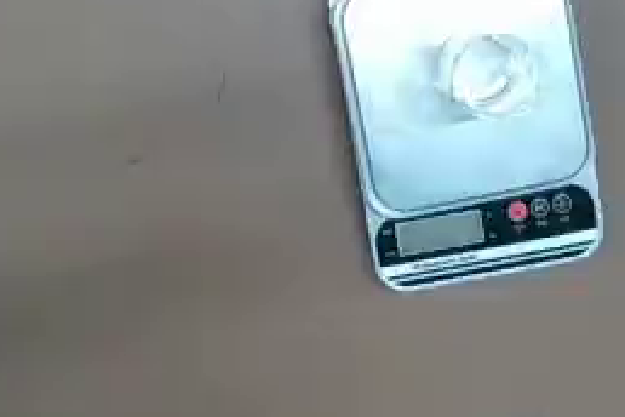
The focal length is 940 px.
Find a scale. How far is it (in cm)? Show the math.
Pixel: (459, 52)
Opposite edges: (353, 136), (584, 96)
Apparent size = sqrt((584 - 353)^2 + (136 - 96)^2) = 234 px
Real size: about 14.2 cm
Distance from the camera = focal length * real size / apparent size = 940 * 14.2 / 234 = 57.0 cm
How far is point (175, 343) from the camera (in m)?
0.617
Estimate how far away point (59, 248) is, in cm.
61.0
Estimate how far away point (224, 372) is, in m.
0.620
